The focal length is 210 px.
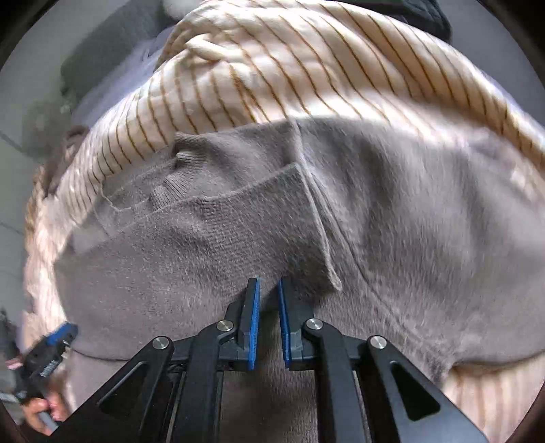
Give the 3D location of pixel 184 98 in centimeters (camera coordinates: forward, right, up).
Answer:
(15.7, -7.9, 12.6)

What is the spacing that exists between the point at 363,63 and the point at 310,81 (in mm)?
56

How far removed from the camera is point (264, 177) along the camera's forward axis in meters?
0.14

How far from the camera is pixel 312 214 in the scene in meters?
0.12

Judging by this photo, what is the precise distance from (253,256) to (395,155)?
0.11 m

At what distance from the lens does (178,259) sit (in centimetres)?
14.2

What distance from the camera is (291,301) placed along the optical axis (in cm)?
9.6

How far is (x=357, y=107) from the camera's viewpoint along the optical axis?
0.14 metres

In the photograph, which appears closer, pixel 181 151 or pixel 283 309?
pixel 283 309

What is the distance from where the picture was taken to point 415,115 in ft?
0.41

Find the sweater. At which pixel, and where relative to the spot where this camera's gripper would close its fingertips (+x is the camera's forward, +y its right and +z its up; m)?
(408, 222), offset (-0.030, 0.078, 0.042)

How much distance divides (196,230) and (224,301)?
51mm

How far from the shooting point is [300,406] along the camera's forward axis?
0.288 feet

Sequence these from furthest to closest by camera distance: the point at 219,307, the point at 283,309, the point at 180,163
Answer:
the point at 180,163 > the point at 219,307 > the point at 283,309

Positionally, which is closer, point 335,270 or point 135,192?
point 335,270

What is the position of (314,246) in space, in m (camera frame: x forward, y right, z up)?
(0.114, 0.025, -0.007)

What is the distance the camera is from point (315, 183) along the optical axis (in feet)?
0.41

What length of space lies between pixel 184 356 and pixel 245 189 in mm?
106

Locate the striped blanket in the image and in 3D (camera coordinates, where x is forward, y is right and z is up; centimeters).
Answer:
(306, 61), at (13.4, 3.3, 14.7)
